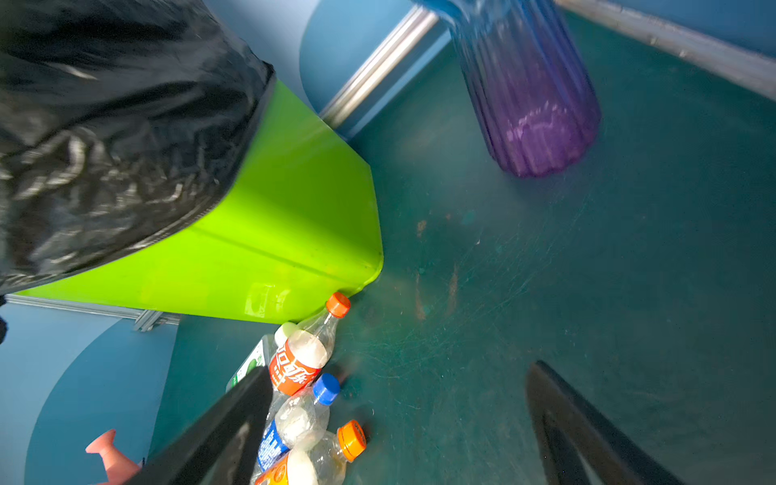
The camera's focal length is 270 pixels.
> Which way should the ribbed blue-purple vase be pushed to move it toward the middle of the photo, right or left?
Left.
> Starting from the centre of the picture, which direction leads away from the ribbed blue-purple vase, right or left?
Left.
